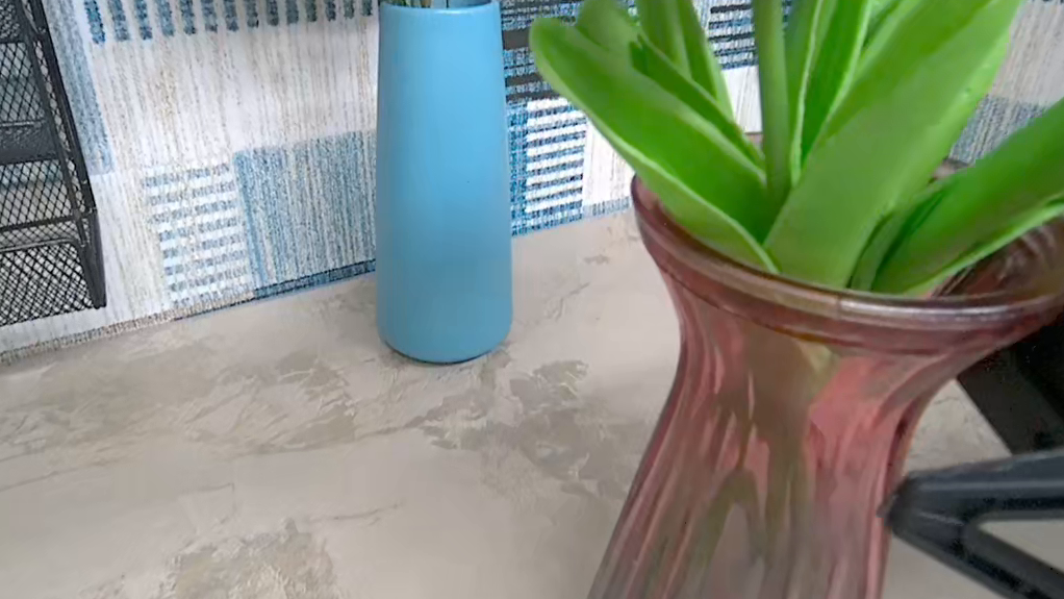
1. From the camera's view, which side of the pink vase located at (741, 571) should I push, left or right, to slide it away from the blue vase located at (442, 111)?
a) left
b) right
a
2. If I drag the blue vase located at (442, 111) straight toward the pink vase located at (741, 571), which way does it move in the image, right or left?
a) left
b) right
b
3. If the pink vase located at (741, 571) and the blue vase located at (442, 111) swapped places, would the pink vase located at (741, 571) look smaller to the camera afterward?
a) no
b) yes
b
